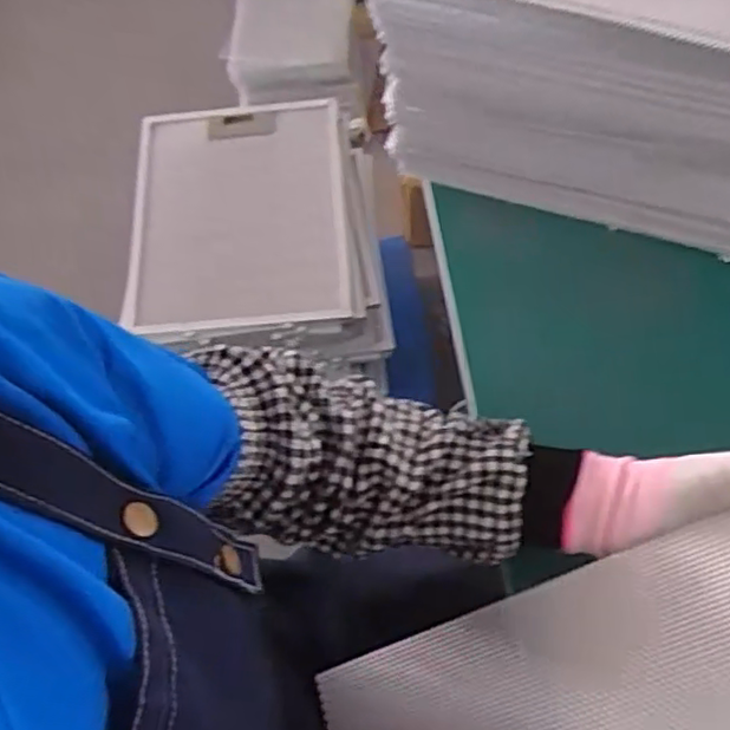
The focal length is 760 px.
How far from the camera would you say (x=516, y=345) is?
2.455 feet

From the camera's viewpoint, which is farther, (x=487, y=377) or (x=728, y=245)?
(x=487, y=377)

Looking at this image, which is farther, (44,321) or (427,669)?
(427,669)

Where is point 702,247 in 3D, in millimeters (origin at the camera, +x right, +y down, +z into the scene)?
(286, -100, 638)

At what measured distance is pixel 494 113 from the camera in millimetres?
618

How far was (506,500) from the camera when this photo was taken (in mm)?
453

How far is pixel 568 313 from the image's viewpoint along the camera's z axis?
718 millimetres

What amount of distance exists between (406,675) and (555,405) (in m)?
0.342

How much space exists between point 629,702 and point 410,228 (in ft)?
4.225

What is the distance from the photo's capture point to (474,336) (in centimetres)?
76.1

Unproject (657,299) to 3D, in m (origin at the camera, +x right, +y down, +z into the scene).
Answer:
(0.262, -0.059, 0.673)

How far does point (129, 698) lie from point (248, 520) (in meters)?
0.179

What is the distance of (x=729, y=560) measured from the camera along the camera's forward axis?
422 millimetres

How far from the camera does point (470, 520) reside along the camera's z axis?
0.459 m

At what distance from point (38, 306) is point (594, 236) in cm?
50.9

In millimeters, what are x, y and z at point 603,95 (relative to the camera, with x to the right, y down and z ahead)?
(179, -203, 568)

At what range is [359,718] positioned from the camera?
19.12 inches

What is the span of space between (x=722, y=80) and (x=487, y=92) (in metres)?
0.175

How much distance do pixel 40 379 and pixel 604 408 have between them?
1.837 ft

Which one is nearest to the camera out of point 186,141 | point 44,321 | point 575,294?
point 44,321

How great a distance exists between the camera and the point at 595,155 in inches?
24.02

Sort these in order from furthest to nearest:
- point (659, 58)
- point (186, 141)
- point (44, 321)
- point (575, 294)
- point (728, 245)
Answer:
point (186, 141)
point (575, 294)
point (728, 245)
point (659, 58)
point (44, 321)
